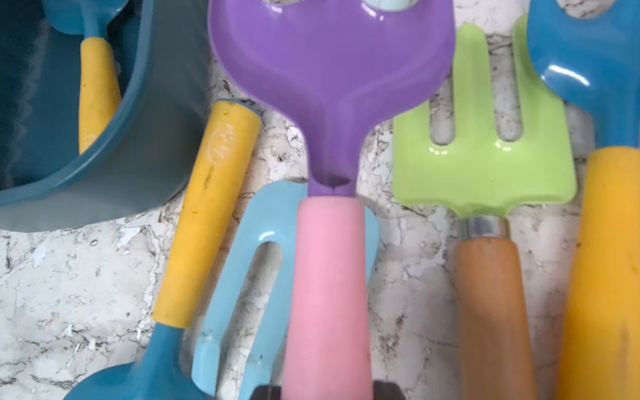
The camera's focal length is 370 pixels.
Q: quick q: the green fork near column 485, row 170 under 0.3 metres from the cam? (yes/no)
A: yes
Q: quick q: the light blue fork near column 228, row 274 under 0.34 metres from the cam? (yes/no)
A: yes
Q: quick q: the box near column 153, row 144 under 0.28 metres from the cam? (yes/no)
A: yes
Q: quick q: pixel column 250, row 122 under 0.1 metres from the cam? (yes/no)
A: no
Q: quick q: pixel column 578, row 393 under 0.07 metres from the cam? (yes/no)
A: no
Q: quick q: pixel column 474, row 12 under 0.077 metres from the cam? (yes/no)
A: no
